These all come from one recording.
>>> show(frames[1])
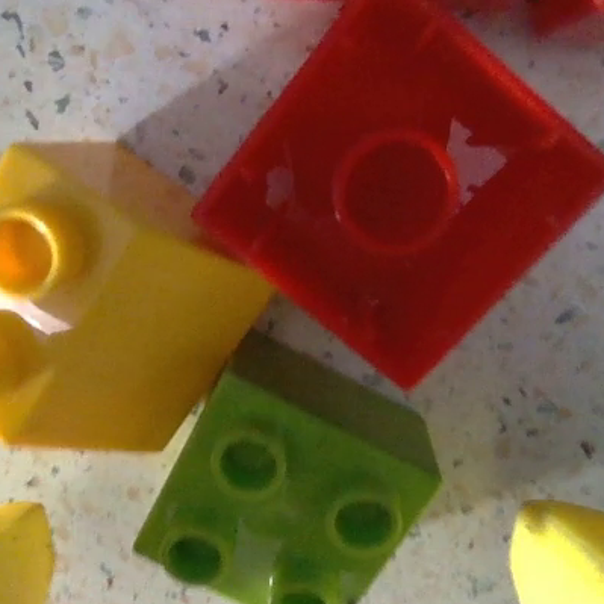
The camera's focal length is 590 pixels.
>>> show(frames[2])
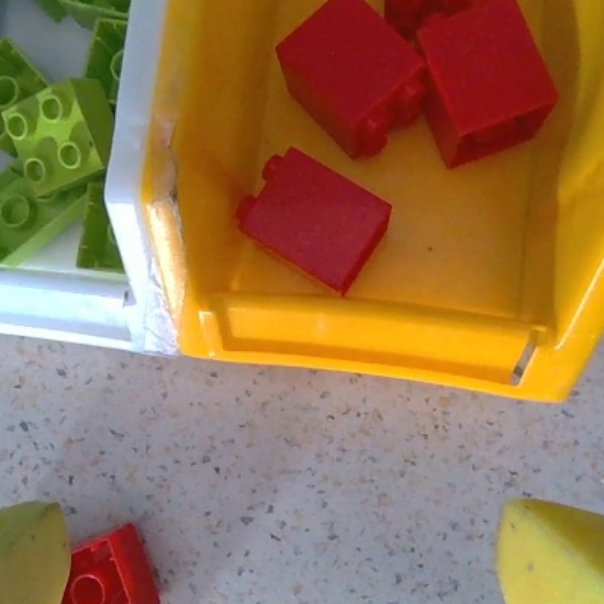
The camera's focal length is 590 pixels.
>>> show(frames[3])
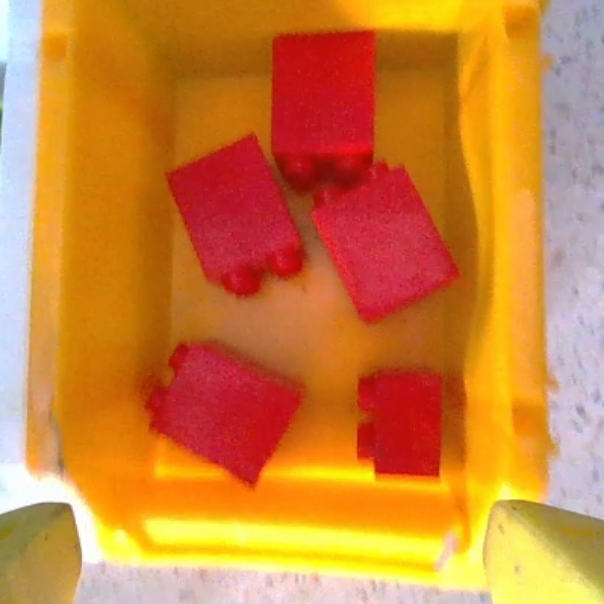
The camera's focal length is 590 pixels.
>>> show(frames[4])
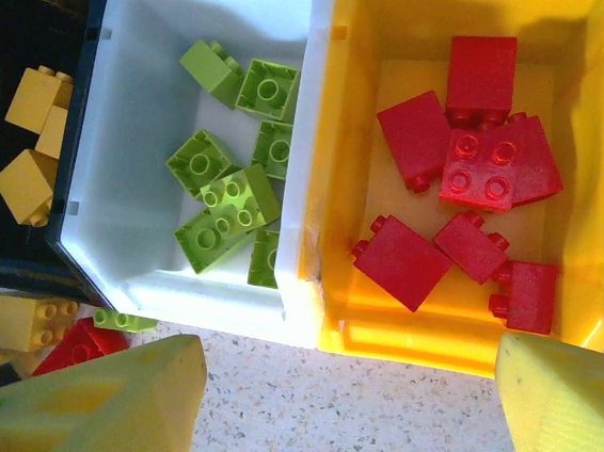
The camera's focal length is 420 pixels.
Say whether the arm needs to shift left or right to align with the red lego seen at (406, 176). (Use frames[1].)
right
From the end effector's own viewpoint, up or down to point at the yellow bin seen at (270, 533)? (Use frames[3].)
down
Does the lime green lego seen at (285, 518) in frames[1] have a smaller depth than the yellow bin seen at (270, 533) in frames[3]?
yes
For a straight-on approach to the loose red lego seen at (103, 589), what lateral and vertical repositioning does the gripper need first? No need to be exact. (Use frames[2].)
6 cm left / 10 cm down
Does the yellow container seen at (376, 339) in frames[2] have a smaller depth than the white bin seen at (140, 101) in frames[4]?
yes
